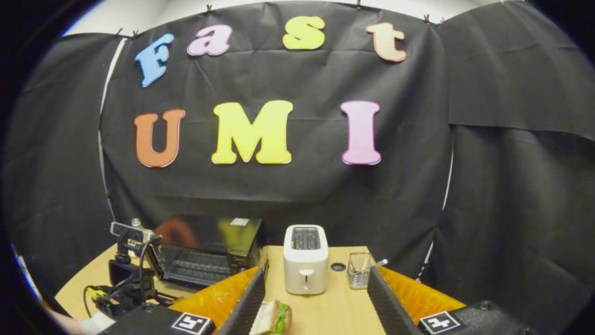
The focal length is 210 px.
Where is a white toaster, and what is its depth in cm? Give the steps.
Pixel: (304, 244)
Edges: (284, 259), (328, 259)
Apparent size = 328 - 284 = 44 px
Actual size ≈ 10.9 cm
Depth = focal length · actual size / apparent size = 210 · 10.9 / 44 = 52.0 cm
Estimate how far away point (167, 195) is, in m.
0.861
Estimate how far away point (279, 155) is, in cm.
84.9
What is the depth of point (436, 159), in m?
0.801
